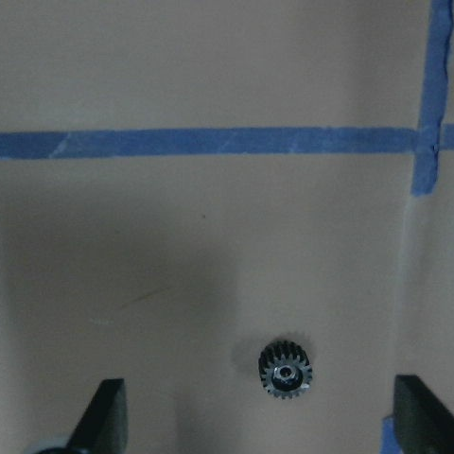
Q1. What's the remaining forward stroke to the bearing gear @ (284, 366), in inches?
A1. 0.8 inches

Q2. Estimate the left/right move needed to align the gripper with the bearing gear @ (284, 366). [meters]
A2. 0.013 meters to the right

